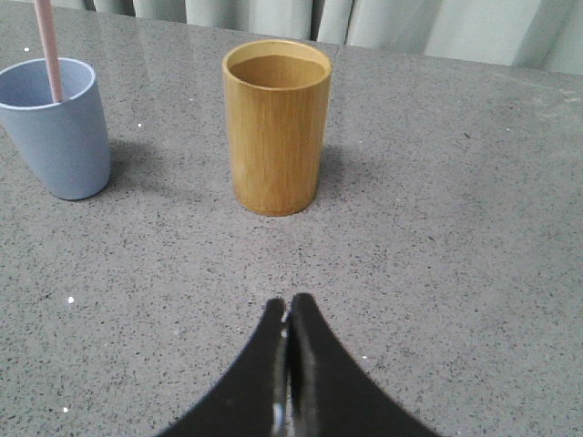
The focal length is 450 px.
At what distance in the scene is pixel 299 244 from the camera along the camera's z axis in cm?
38.1

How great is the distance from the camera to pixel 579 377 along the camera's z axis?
1.013 ft

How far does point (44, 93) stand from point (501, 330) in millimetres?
413

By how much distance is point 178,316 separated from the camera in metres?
0.33

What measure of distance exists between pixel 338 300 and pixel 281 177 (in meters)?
0.11

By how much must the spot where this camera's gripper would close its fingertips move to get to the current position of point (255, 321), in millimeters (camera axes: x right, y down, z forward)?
(-27, 51, 211)

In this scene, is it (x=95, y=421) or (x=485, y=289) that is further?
(x=485, y=289)

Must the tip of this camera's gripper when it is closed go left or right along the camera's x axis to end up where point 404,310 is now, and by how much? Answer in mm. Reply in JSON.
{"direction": "right", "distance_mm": 84}

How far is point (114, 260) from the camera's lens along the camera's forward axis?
360 millimetres

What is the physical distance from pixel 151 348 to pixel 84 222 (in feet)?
0.46

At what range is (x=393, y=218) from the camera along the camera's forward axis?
1.347ft

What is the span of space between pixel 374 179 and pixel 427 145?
91 mm

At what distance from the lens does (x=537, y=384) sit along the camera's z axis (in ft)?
1.00

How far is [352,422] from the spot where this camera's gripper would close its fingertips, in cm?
5.4

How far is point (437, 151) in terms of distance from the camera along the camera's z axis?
0.48 m

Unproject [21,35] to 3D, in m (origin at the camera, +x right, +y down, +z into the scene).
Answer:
(-0.368, -0.237, 0.622)

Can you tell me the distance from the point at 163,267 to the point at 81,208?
103 mm

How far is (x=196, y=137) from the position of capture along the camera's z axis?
1.582 ft

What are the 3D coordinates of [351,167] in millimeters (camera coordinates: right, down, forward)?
(64, -42, 460)

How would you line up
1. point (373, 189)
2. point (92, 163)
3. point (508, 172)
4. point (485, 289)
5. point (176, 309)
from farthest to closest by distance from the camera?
point (508, 172) → point (373, 189) → point (92, 163) → point (485, 289) → point (176, 309)

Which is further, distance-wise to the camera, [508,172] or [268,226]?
[508,172]

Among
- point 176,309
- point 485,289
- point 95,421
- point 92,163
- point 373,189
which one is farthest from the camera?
point 373,189

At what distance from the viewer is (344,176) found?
44.9 centimetres

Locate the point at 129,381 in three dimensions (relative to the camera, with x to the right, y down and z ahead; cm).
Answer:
(-10.3, 11.2, 29.2)

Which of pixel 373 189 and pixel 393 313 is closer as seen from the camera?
pixel 393 313

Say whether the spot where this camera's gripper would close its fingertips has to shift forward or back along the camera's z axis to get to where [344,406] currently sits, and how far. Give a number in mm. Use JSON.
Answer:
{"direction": "back", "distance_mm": 49}

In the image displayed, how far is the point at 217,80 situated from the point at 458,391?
43.9 centimetres
